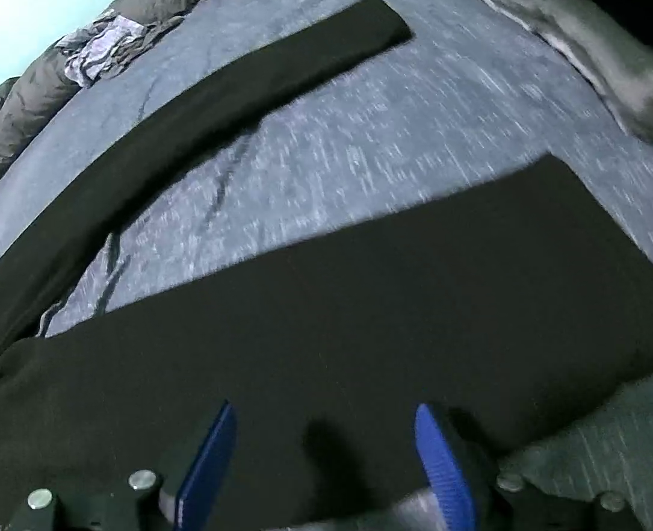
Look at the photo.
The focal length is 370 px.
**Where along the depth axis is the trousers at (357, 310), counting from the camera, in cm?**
About 17.9cm from the camera.

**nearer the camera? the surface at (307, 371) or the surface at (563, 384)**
The surface at (563, 384) is closer to the camera.

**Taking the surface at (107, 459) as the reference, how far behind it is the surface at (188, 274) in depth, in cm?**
Around 6.5cm deeper.

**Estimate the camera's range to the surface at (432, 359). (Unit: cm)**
That's 15.2cm.

